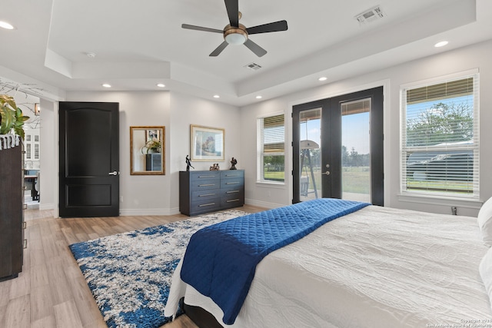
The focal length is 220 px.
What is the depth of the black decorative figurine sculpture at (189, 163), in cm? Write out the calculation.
Opposite edges: (187, 154), (193, 168)
Physical size ≈ 33.8 cm
Size in pixels = sqrt((193 - 187)^2 + (168 - 154)^2) = 15 px
Distance from the camera = focal length * physical size / size in pixels = 220 * 33.8 / 15 = 495.7 cm
